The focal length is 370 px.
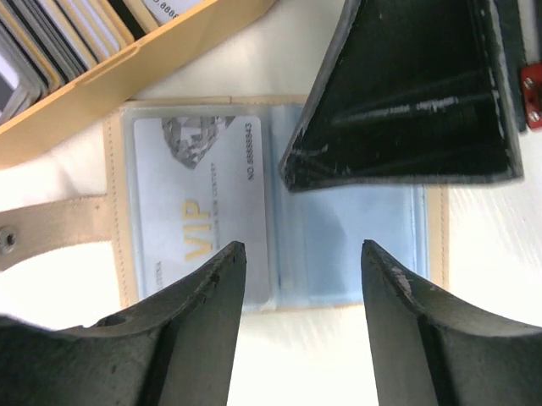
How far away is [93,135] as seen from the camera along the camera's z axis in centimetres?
17.4

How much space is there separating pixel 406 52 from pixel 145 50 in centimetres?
8.9

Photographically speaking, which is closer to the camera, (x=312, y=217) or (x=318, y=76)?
(x=318, y=76)

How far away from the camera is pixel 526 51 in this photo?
0.081 metres

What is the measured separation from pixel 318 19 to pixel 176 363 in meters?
0.157

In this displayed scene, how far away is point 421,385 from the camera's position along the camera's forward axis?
0.069 meters

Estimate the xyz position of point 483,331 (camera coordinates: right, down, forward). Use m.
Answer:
(0.036, 0.022, 0.058)

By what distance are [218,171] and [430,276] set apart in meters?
0.116

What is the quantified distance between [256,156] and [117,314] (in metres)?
0.098

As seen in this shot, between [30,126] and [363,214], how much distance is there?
137mm

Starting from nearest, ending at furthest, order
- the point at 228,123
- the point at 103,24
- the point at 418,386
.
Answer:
the point at 418,386 → the point at 103,24 → the point at 228,123

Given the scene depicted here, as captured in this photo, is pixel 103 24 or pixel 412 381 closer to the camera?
pixel 412 381

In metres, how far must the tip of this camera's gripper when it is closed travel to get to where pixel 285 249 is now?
0.021

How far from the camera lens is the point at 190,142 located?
0.165 metres

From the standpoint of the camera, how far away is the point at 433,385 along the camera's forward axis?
0.062 metres

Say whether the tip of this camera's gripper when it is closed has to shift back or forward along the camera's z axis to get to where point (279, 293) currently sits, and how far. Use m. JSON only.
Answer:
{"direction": "forward", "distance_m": 0.023}

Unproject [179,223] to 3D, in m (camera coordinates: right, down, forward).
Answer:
(-0.041, 0.009, 0.169)

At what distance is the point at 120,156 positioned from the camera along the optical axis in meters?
0.174

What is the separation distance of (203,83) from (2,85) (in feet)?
0.239

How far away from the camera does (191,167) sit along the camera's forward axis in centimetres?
16.6

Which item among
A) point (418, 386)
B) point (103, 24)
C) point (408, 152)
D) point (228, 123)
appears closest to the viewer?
point (418, 386)

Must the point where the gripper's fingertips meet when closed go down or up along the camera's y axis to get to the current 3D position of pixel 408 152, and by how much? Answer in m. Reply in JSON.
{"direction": "up", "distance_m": 0.035}

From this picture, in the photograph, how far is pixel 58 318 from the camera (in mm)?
182

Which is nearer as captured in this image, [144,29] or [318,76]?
[318,76]

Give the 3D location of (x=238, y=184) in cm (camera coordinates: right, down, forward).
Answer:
(-1.4, -0.8, 16.6)

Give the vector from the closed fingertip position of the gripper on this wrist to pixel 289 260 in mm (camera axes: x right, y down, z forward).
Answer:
(-4, 7, 21)

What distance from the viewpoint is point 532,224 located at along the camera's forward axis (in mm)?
176
